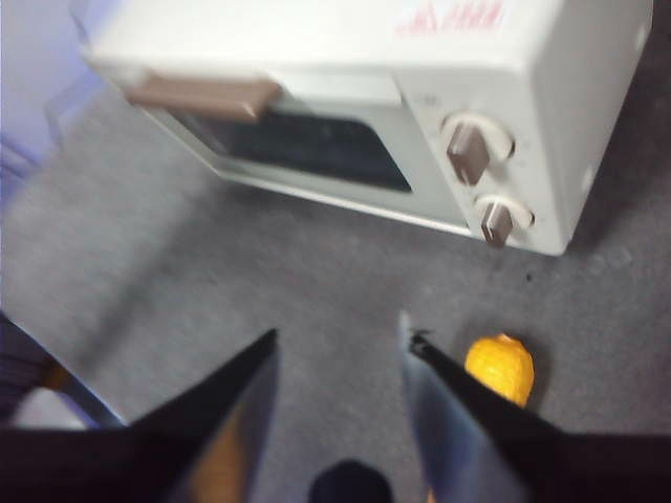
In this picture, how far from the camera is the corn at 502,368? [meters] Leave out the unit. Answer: 0.302
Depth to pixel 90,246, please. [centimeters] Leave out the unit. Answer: 59.4
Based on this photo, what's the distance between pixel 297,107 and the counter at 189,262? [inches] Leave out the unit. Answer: 10.9
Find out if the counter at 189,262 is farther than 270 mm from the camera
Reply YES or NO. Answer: YES
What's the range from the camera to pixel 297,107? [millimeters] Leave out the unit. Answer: 285
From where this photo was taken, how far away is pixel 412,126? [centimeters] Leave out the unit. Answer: 25.0
